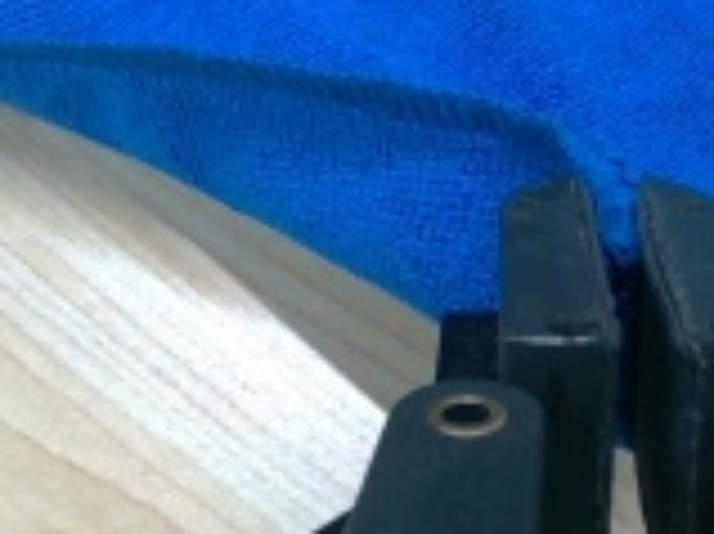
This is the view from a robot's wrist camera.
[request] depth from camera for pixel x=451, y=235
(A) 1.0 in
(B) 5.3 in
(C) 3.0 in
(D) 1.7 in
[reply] (B)
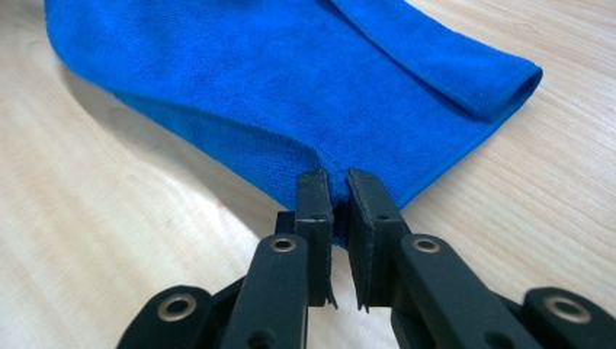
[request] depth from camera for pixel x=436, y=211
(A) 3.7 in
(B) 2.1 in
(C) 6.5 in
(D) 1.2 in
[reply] (C)
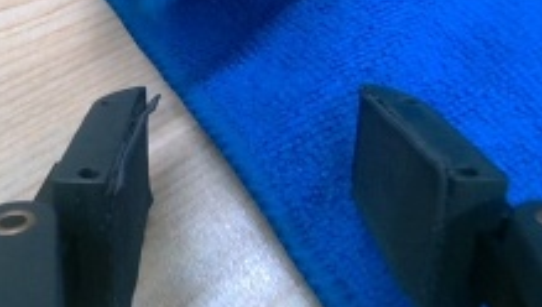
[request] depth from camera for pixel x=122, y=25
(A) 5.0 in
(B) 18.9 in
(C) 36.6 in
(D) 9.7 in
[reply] (A)
